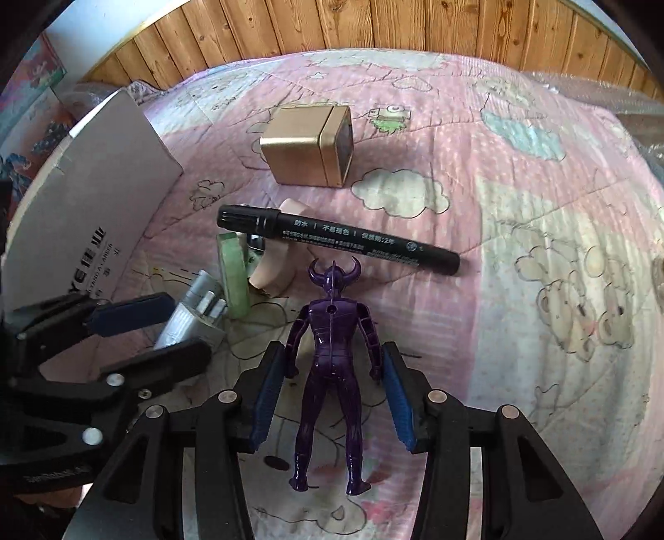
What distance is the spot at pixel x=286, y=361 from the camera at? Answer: 11.7 cm
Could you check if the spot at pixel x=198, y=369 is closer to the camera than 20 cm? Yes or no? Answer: Yes
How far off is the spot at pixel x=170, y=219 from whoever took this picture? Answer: 19.3 cm
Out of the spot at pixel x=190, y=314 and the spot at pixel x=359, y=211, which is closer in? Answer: The spot at pixel x=190, y=314
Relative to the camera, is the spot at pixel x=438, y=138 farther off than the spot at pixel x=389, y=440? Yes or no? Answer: Yes
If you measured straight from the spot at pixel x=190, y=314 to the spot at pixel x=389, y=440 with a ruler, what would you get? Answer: 12.1 cm
